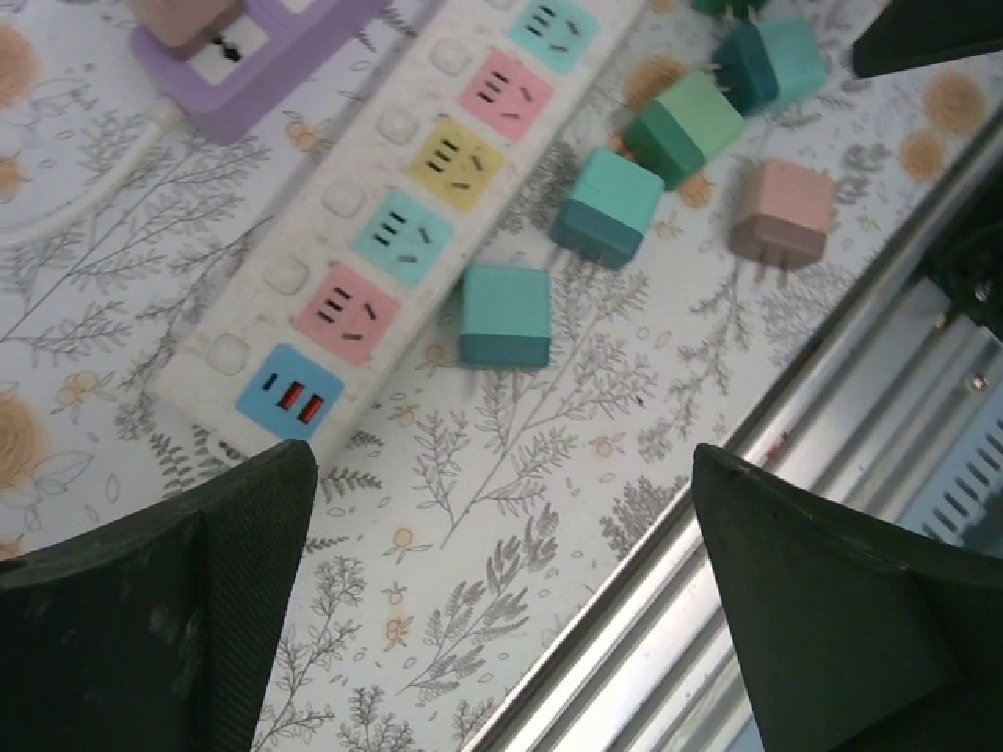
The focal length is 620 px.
(1) After rotating the image 180 degrees, would the plug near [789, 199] be shown lower than the white power strip?
Solution: yes
(2) Treating the picture as a map oriented with south at the top, which is further south: the plug or the white power strip?
Solution: the plug
(3) Suppose a hand passes sideways just in front of the lens, blocking the white power strip later than the plug. From which side, right or left, did it enter?
Solution: right
(4) Sliding the white power strip straight sideways out of the frame, which way is the longer trip, left or right?
Solution: right
